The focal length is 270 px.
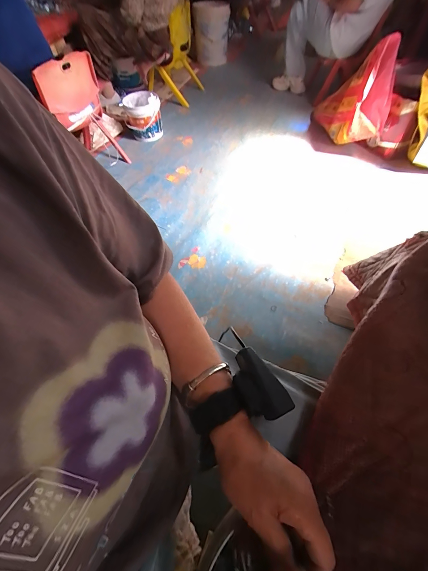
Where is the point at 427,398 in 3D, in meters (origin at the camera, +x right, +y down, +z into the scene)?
(0.236, 0.124, 0.296)

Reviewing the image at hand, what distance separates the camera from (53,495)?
0.540 feet

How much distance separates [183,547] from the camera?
403mm

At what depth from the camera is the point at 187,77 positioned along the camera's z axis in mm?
1957

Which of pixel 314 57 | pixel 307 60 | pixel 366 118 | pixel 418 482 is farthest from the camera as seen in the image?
pixel 307 60

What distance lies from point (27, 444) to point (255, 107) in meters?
2.447

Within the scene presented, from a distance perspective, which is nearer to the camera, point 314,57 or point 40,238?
point 40,238

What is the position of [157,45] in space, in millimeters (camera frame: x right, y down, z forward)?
(-321, -1369, 1533)

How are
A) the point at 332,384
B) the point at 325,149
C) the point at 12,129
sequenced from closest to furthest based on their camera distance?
the point at 12,129
the point at 332,384
the point at 325,149

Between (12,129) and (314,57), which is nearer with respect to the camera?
(12,129)

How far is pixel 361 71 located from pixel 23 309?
164.0 cm

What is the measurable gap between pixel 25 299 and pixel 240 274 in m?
0.885

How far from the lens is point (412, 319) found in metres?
0.328

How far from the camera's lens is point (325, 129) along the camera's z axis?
1487 millimetres

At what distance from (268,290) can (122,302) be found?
0.763m

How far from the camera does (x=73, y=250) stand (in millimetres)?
186

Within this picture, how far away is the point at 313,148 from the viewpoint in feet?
4.725

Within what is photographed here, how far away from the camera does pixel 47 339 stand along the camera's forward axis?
0.167 meters

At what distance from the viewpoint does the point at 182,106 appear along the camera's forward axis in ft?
6.133

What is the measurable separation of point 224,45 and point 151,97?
1.197 meters

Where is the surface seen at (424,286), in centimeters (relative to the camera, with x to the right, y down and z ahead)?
(27.1, 0.1, 34.6)

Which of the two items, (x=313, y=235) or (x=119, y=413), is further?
(x=313, y=235)

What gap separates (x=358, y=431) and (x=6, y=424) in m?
0.325
